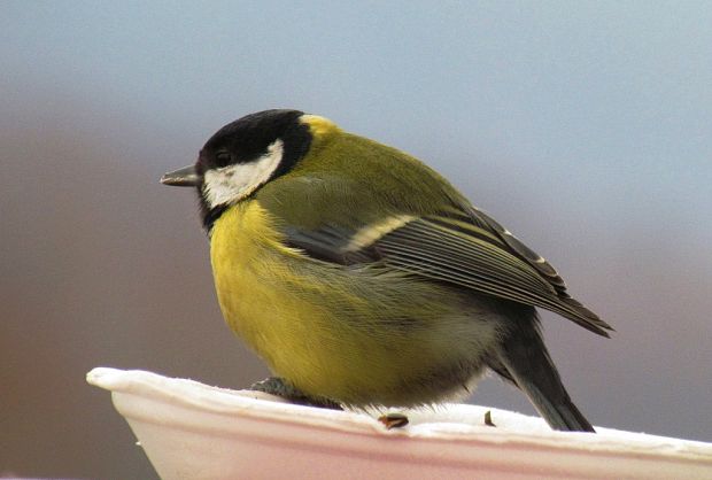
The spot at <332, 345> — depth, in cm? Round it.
39

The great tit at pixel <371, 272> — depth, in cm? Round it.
40

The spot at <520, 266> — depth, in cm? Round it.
40

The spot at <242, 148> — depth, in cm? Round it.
43

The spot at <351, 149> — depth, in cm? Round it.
44

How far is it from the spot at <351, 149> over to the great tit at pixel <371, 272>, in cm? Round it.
5

